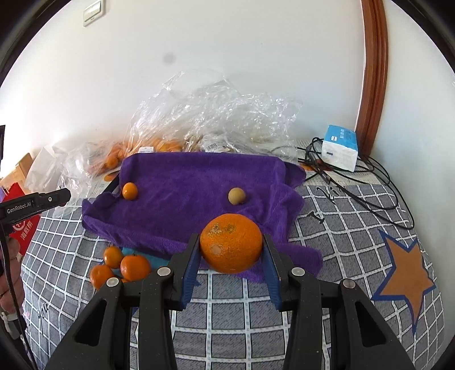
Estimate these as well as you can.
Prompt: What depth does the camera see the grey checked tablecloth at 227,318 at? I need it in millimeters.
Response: Approximately 160 mm.

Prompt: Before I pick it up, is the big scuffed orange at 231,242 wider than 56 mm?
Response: no

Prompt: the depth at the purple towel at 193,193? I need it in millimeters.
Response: Approximately 305 mm.

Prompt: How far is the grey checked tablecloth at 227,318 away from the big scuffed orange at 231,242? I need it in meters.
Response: About 0.128 m, straight-line.

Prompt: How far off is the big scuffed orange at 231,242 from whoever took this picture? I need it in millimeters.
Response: It's about 99 mm away.

